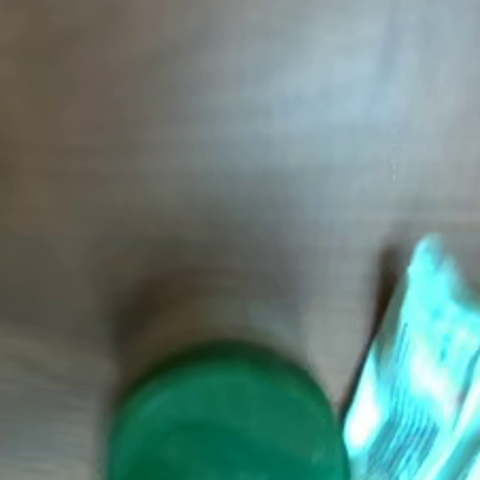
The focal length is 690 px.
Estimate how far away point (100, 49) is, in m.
0.223
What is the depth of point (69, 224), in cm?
23.9
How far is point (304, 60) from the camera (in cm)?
22.8
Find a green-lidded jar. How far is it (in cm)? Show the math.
Pixel: (228, 459)
Opposite edges: (107, 455), (345, 455)
Size in the image = 345 - 107 = 238 px
Real size ~ 6.2 cm
Depth = focal length * real size / size in the image = 690 * 6.2 / 238 = 18.0 cm
